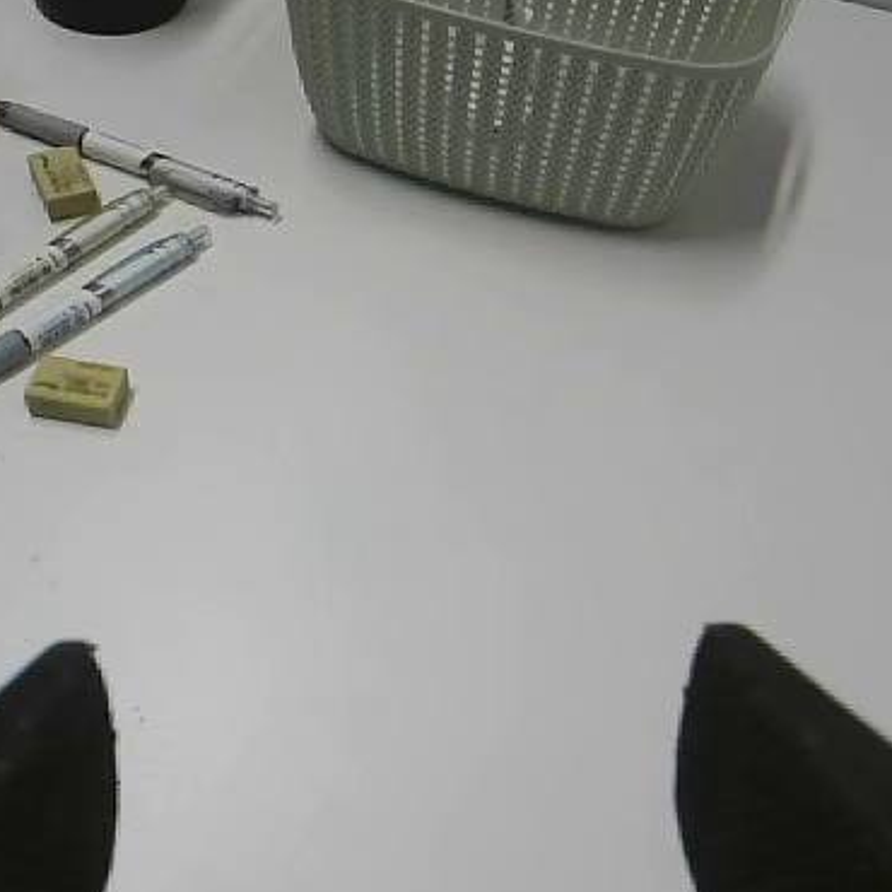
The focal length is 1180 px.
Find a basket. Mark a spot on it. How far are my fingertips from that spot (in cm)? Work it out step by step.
Where the fingertips would meet: pixel (403, 724), depth ~ 12.1 cm
Basket: pixel (562, 78), depth ~ 45.4 cm
Ahead = object depth - fingertip depth = 45.4 - 12.1 = 33.3 cm
Right of the fingertips ~ 5.8 cm
Down from the fingertips ~ -17.7 cm
Straight-line distance = sqrt(ahead**2 + right**2 + down**2) = sqrt(33.3**2 + 5.8**2 + (-17.7)**2) = 38.2 cm
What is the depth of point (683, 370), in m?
0.465
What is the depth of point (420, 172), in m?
0.518
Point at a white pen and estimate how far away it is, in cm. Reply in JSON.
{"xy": [225, 196], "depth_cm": 50.3}
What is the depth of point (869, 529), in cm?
42.1
